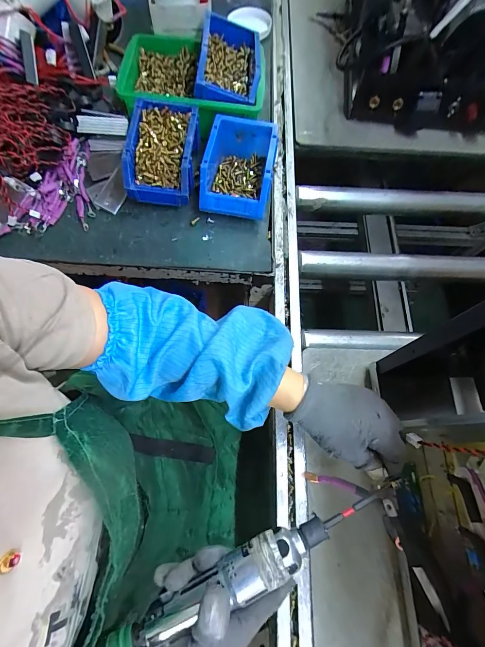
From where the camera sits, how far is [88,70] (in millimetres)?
572

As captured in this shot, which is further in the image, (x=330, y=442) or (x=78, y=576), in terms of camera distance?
(x=330, y=442)

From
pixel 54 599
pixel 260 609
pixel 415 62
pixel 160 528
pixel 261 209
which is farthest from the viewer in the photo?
pixel 415 62

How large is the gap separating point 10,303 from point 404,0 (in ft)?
2.58

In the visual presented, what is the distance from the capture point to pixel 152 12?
61.4 cm

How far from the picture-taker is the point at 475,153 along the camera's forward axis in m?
0.67

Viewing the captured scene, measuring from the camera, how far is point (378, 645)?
13.71 inches

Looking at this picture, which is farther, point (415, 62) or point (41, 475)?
point (415, 62)

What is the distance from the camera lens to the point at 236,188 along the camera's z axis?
1.743ft

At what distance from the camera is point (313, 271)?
0.56 meters

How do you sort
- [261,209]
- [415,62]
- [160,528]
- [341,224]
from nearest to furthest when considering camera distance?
[160,528]
[261,209]
[415,62]
[341,224]

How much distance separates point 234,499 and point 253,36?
0.87m

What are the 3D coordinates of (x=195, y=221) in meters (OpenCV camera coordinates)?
(-0.079, -0.171, 0.516)

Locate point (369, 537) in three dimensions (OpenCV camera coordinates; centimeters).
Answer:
(15.6, 26.3, 37.9)

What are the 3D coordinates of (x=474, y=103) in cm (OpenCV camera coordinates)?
(45.5, -43.0, 60.3)

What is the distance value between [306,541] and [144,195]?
511 mm

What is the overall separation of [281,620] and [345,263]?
0.51 meters

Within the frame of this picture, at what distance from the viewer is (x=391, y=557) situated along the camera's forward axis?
36.9 cm

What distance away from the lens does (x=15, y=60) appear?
51.5 centimetres

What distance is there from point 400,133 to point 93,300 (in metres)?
0.72

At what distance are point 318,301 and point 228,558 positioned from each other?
42.88 inches

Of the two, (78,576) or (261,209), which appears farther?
(261,209)

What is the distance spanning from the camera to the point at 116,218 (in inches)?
19.98
